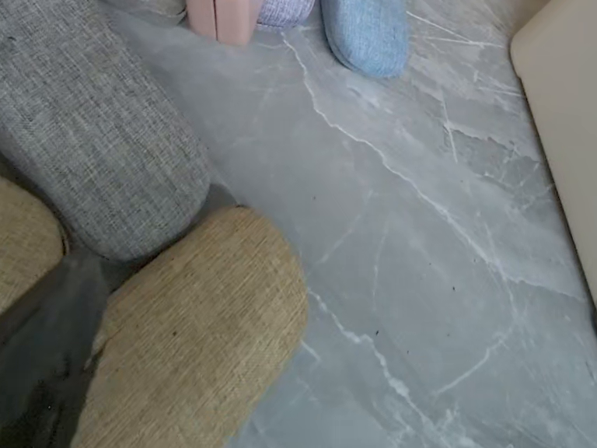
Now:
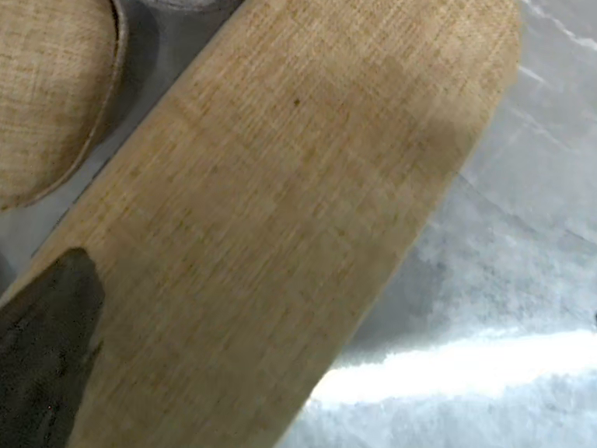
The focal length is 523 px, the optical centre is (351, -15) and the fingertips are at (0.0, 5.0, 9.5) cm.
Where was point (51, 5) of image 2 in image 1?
[38, 242]
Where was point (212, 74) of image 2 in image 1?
[128, 306]
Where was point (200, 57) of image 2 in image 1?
[121, 293]
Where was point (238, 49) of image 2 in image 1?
[148, 292]
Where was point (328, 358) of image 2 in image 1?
out of view
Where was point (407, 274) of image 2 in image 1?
out of view
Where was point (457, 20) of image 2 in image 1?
[273, 299]
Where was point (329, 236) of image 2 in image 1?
[174, 431]
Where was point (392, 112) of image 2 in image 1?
[227, 351]
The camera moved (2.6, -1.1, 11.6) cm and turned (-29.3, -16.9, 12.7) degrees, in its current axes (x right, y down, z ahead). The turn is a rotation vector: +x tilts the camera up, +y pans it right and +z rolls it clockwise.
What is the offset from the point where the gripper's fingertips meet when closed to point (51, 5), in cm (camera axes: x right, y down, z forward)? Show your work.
Same point in image 1: (38, 242)
Lens distortion: small
Without the rotation = (38, 242) rotated by (29.3, 16.9, -12.7) degrees = (267, -20)
Shift in x = 267 − 51 = 216 px
Pixels from centre = 267 − 351 = -84 px
Depth = (focal length × move right − pixels from centre × move ahead) ÷ shift = (523 × 2.6 − (-84) × 11.6) ÷ 216 = (1359.8 − (-974.4)) ÷ 216 = 2334.2 ÷ 216 = 10.8 cm
Right of the camera = (x − centre x) × depth ÷ focal length = (51 − 351) × 10.8 ÷ 523 = -6.2 cm
Down from the camera = (y − centre y) × depth ÷ focal length = (5 − (-15)) × 10.8 ÷ 523 = 0.4 cm
From the fingertips = (right, down, depth) − fingertips = (-6.2, 0.4, 10.8) − (0.0, 5.0, 9.5) = (-6.2, -4.6, 1.3) cm
Between the fingers? no
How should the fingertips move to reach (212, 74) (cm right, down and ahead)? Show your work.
Same point in image 1: (128, 306)
Lens distortion: small
Without the rotation = (128, 306) rotated by (29.3, 16.9, -12.7) degrees = (349, 14)
Shift in x = 349 − 212 = 137 px
Pixels from centre = 349 − 351 = -2 px
Depth = (focal length × move right − pixels from centre × move ahead) ÷ shift = (523 × 2.6 − (-2) × 11.6) ÷ 137 = (1359.8 − (-23.2)) ÷ 137 = 1383 ÷ 137 = 10.1 cm
Right of the camera = (x − centre x) × depth ÷ focal length = (212 − 351) × 10.1 ÷ 523 = -2.7 cm
Down from the camera = (y − centre y) × depth ÷ focal length = (74 − (-15)) × 10.1 ÷ 523 = 1.7 cm
From the fingertips = (right, down, depth) − fingertips = (-2.7, 1.7, 10.1) − (0.0, 5.0, 9.5) = (-2.7, -3.3, 0.6) cm
Between the fingers? no
